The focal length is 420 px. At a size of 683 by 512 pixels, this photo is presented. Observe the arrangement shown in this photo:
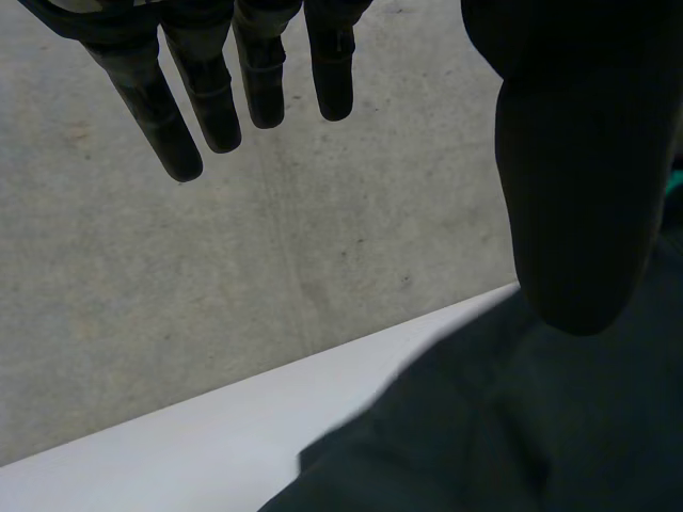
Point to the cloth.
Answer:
(512,437)

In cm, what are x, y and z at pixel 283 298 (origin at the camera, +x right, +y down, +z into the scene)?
(-9.8, 6.4, 69.2)

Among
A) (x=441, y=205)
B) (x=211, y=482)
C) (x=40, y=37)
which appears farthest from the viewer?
(x=441, y=205)

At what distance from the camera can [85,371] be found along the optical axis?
0.579 m

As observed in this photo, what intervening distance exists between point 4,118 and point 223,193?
0.938 feet

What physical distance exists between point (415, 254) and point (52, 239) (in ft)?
1.898

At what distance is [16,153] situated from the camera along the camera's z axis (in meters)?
0.540

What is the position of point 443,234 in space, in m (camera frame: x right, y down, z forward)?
(0.197, -0.050, 0.819)

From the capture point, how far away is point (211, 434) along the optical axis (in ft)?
1.626

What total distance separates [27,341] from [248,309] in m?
0.294

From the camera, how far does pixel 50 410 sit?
0.562 metres

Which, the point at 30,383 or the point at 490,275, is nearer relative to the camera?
the point at 30,383

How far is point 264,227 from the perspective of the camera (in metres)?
0.676

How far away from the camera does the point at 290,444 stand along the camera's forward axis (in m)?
0.433

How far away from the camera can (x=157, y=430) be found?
21.39 inches

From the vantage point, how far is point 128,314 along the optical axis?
59.8cm

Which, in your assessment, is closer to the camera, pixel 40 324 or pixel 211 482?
pixel 211 482

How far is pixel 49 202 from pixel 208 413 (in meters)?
0.355
